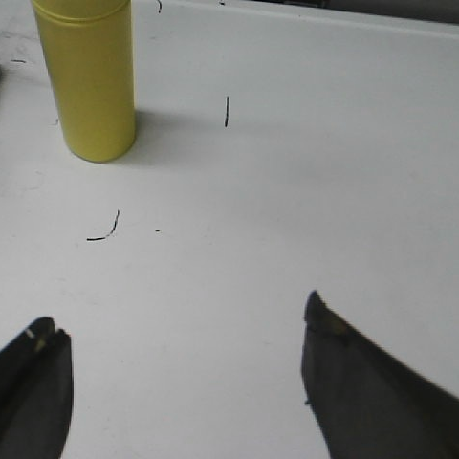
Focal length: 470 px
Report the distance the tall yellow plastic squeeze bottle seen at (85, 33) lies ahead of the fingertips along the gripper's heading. 22.1 centimetres
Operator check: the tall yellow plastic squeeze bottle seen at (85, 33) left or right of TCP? left
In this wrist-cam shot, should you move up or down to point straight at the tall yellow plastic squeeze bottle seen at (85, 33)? up
